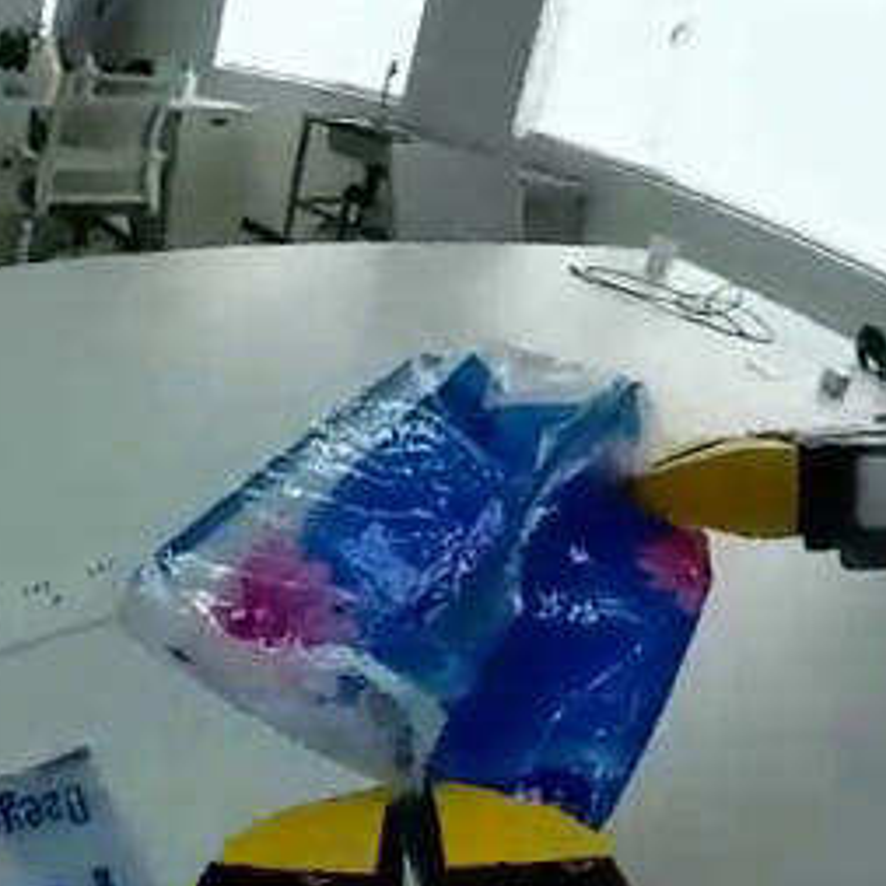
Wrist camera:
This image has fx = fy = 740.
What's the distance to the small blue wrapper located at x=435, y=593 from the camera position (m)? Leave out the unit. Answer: 0.139
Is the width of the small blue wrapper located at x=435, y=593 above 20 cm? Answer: no
